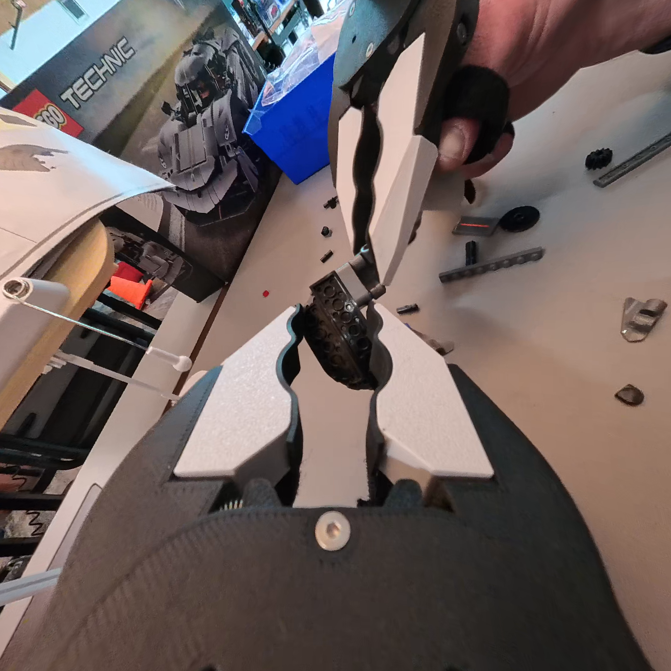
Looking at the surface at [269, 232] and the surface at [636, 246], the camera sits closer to the surface at [636, 246].
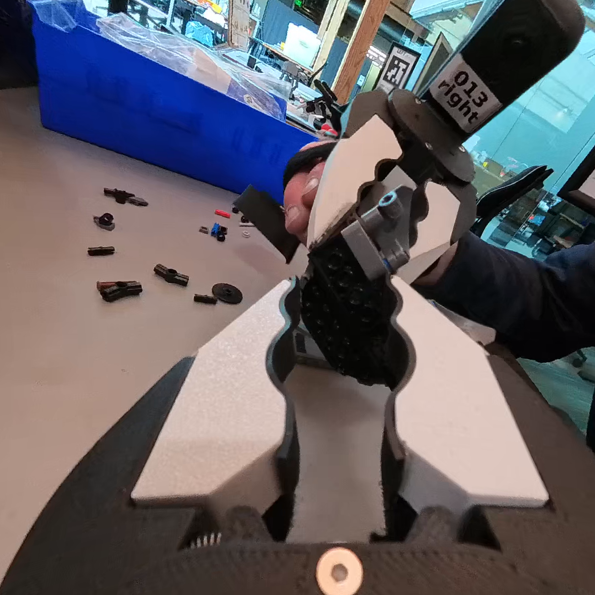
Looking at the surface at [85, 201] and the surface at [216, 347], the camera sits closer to the surface at [216, 347].
